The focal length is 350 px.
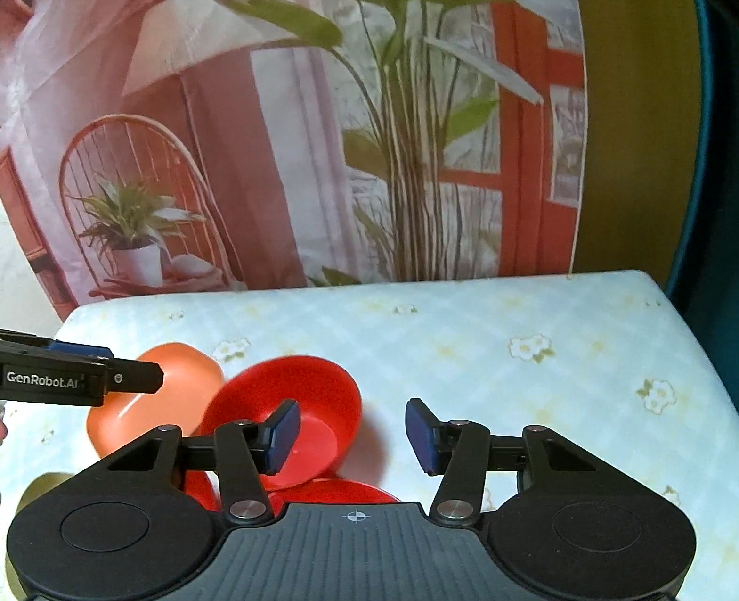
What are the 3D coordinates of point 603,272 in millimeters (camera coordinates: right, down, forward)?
(317, -43, 402)

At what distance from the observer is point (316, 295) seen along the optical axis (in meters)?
0.445

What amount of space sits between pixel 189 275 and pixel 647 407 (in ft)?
2.230

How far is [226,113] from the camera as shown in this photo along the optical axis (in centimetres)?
39.6

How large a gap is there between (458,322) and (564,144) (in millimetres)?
255

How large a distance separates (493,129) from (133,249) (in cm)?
63.0

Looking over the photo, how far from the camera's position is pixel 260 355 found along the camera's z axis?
1.180 ft

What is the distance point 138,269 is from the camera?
583mm

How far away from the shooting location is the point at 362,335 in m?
0.366

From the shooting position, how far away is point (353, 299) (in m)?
0.426

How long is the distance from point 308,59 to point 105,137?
37.5cm

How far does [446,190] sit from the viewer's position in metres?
0.417

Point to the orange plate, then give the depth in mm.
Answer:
[176,395], 312 mm

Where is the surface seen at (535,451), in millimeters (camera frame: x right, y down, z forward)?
(41, 36, 74)

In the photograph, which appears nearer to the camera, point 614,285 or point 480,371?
point 480,371

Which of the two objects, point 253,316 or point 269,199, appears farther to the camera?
point 269,199

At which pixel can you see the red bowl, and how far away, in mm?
(325, 414), 267 mm

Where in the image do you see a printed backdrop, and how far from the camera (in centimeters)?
(321, 159), 42.7 centimeters

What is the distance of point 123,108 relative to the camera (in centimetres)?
39.0

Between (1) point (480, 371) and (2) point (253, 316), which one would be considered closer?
(1) point (480, 371)
